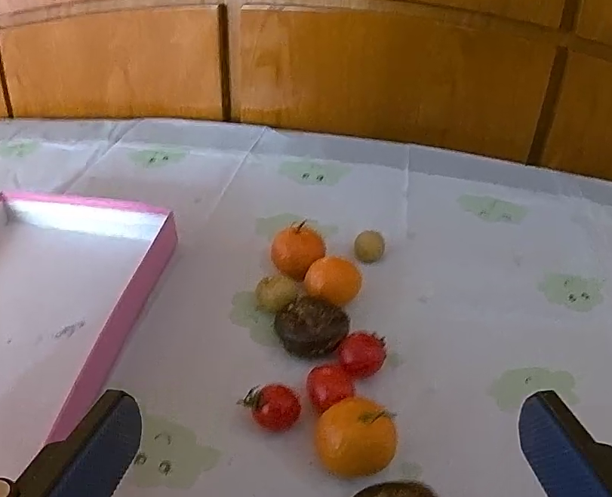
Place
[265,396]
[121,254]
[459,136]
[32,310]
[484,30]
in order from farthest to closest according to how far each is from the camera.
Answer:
[459,136], [484,30], [121,254], [32,310], [265,396]

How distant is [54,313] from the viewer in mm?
287

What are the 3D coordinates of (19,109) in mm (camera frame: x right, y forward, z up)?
(-440, 587, 212)

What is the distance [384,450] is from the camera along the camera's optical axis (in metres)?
0.203

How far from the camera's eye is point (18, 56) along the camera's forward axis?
0.535 meters

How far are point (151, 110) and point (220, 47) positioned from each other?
131 millimetres

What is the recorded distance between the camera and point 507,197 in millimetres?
425

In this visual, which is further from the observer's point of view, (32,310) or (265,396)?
(32,310)

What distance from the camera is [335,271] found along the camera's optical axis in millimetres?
295

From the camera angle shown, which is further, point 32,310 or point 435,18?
point 435,18

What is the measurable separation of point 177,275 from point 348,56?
304 millimetres

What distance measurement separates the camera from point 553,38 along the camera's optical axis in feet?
1.330

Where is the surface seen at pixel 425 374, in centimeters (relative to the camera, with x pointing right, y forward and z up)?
(7.2, 26.5, -7.6)

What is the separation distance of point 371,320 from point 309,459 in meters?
0.108

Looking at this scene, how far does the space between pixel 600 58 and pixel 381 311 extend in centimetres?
38.1

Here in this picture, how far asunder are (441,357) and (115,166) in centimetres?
37.2

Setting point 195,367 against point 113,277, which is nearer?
point 195,367

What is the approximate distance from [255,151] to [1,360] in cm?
32.5

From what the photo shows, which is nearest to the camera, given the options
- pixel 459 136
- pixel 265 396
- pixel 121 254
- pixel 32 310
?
pixel 265 396

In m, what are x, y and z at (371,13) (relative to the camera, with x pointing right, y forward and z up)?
(0.066, 0.439, 0.247)

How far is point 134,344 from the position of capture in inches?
10.92

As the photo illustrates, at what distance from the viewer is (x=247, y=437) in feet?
0.755

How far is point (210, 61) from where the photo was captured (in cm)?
50.5
